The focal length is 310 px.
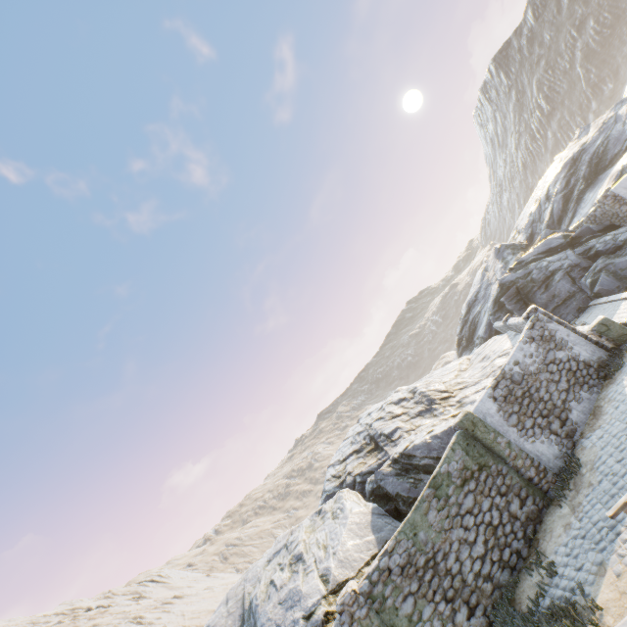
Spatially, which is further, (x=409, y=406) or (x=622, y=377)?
(x=409, y=406)

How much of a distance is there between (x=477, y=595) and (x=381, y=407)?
15.0 m

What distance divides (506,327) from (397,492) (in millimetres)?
13035

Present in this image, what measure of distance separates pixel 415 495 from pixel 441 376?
15386mm

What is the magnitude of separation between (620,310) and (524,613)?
13428 millimetres

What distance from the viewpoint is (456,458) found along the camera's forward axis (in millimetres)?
10078

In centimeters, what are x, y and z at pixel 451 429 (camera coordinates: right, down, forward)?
(550, 464, 1252)

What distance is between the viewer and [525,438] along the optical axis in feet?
34.0

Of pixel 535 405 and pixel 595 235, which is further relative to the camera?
pixel 595 235

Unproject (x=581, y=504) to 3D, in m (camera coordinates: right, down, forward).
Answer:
(7.06, 5.02, 8.26)

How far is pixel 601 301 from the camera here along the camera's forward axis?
16.8 meters

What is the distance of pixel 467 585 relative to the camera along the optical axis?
27.8ft

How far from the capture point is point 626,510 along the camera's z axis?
17.7 feet

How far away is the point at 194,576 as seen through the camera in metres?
60.0

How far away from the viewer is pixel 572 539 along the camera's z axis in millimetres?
7738

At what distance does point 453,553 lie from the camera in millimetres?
8828

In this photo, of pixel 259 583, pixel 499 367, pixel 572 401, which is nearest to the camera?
pixel 572 401

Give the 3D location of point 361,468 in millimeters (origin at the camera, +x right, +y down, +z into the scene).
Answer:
(2664, 8529, 17219)

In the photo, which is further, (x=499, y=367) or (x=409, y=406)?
(x=409, y=406)

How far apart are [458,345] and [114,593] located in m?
70.8

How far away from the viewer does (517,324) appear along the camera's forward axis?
1634cm

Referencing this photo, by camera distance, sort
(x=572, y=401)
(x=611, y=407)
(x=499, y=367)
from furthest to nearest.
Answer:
(x=499, y=367) > (x=572, y=401) > (x=611, y=407)

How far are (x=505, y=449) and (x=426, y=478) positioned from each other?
3.25m
